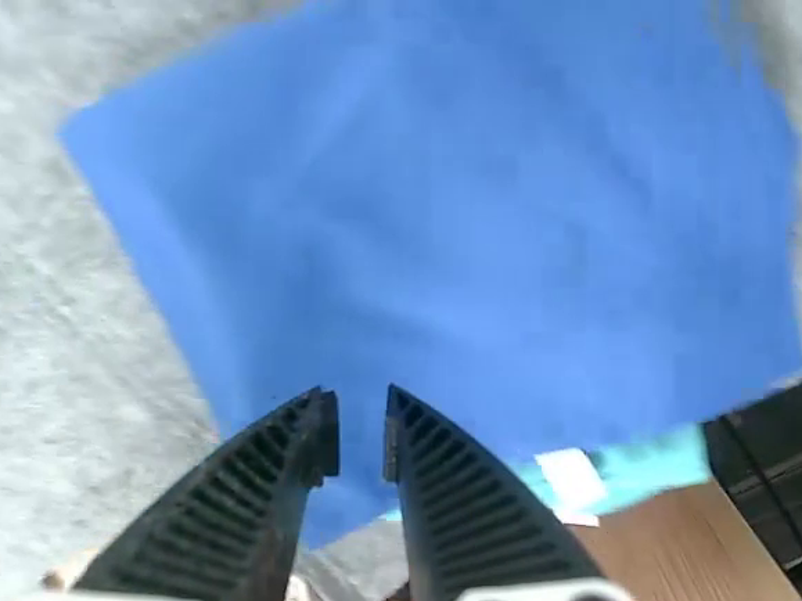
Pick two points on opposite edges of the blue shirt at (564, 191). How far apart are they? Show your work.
True span ≈ 21.0 cm
Edge pixels: (167, 321), (789, 119)
Span in the image = √((789 − 167)² + (321 − 119)²) = 654 px
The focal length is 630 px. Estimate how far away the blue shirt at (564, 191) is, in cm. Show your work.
Distance = focal length × true span ÷ span in the image = 630 × 21.0 ÷ 654 = 20.2 cm
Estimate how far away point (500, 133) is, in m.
0.192
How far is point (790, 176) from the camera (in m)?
0.194
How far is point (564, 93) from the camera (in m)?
0.186
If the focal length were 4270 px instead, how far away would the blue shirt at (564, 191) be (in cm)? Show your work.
Distance = focal length × true span ÷ span in the image = 4270 × 21.0 ÷ 654 = 137.1 cm
